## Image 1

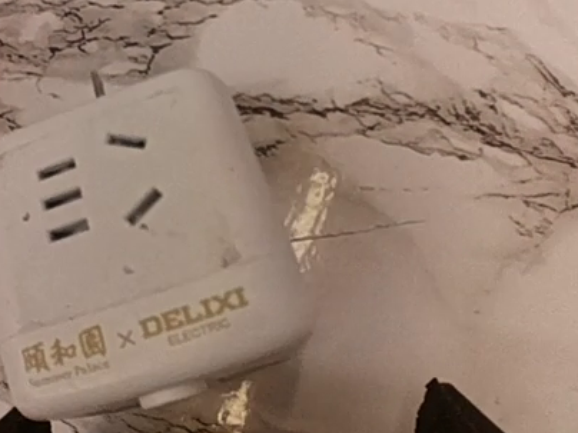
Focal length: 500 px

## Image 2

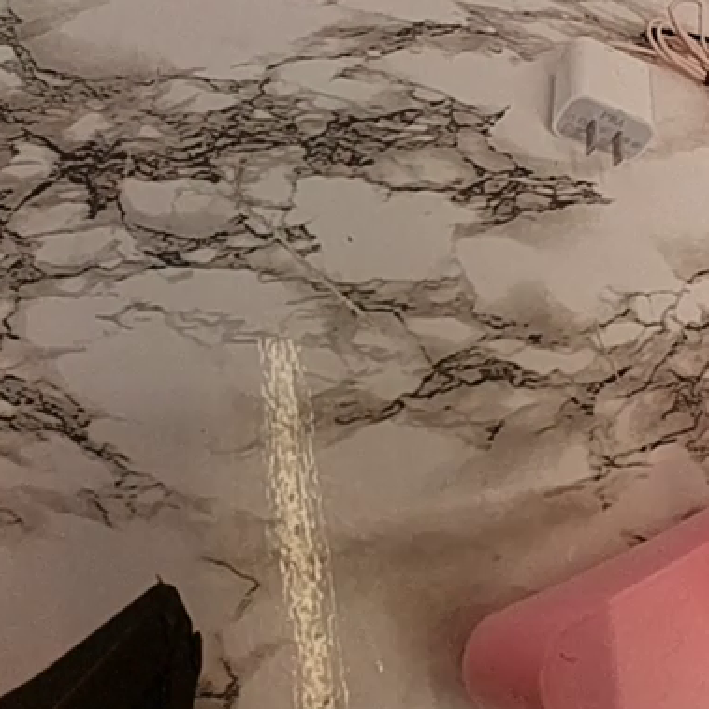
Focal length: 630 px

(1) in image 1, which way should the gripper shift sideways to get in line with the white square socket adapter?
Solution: left
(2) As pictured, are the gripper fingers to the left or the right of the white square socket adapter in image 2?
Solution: left
